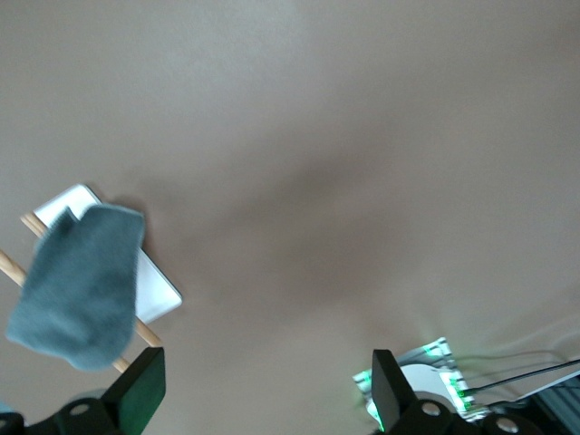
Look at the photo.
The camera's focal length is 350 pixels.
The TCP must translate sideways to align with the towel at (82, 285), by 25.5 cm to the left.
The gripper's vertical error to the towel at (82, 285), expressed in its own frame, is 4.2 cm down.
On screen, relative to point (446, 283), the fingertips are lower.
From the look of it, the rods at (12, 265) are 40.7 cm from the camera.
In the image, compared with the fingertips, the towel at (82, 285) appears higher.
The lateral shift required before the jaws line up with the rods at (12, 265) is 31.8 cm to the left.
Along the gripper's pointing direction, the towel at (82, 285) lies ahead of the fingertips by 27.2 cm.
